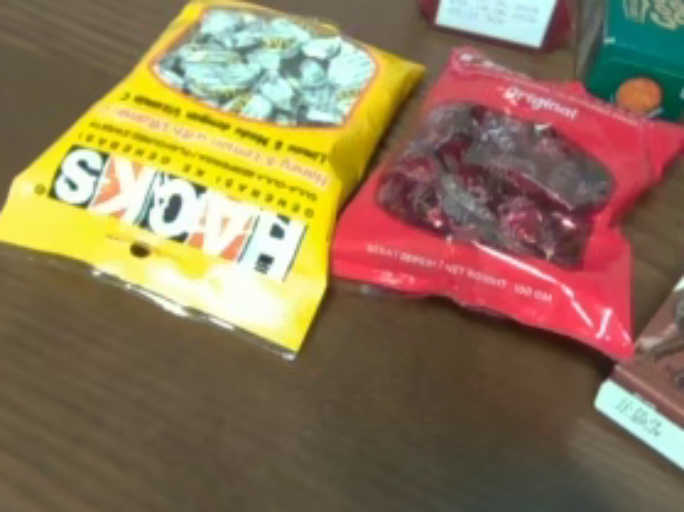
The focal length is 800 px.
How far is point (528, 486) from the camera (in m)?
0.243
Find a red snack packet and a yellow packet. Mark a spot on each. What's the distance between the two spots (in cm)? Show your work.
Red snack packet: at (476, 224), depth: about 27.4 cm
Yellow packet: at (194, 182), depth: about 27.3 cm
Gap across the image: about 9.8 cm
Depth gap = 27.4 - 27.3 = 0.1 cm
Distance = sqrt(gap across the image^2 + depth gap^2) = sqrt(9.8^2 + 0.1^2) = 9.8 cm
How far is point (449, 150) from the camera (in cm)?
29.5
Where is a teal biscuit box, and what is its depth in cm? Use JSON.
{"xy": [672, 40], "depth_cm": 35.1}
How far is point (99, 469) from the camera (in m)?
0.225
